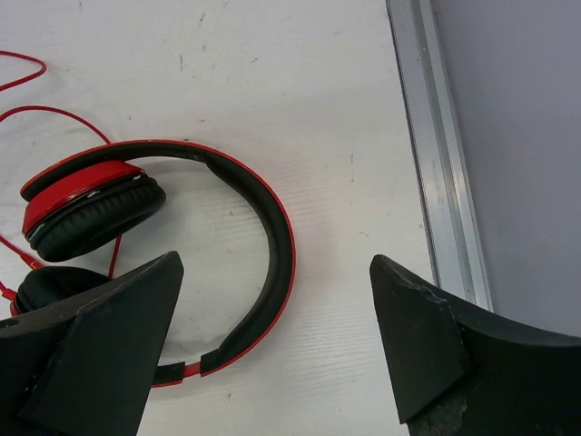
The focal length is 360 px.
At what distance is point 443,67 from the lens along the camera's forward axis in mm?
331

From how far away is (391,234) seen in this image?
299 millimetres

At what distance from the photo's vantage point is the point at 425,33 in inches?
13.00

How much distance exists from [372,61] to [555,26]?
13.0cm

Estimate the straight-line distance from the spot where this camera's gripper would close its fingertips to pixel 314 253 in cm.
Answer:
14.9

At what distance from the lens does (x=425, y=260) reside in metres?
0.298

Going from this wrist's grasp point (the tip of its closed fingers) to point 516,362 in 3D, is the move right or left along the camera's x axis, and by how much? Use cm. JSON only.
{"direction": "right", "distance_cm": 4.3}

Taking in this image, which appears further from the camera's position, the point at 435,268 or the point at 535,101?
the point at 435,268

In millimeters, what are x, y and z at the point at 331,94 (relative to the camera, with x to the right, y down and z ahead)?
(36, -111, 308)

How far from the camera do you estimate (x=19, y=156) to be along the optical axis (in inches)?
11.59

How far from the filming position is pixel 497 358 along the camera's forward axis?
0.062 meters

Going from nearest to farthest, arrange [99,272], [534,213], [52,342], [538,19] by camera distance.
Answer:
[52,342], [538,19], [534,213], [99,272]

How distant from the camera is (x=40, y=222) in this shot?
8.28 inches

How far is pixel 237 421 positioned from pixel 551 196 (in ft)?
0.955

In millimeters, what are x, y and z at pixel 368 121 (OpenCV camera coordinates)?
(67, -88, 307)

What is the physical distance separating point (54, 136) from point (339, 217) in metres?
0.250

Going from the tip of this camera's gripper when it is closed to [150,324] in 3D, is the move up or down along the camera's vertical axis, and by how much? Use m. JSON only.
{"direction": "down", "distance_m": 0.018}

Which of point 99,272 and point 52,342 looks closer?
point 52,342

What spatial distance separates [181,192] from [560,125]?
0.282 metres

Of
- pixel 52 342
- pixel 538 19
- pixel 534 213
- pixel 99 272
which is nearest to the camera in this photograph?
pixel 52 342

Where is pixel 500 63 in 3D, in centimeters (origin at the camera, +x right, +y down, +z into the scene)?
(16.5, -12.6, 27.7)

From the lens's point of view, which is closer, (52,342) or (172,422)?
(52,342)

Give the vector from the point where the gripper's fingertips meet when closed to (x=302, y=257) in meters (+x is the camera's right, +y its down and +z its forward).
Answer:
(0.016, 0.012, 0.146)

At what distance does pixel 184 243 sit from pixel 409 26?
0.281 meters

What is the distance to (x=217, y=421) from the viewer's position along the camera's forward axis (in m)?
0.283

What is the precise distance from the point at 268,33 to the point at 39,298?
0.269 m

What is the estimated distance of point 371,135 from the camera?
30.6 centimetres
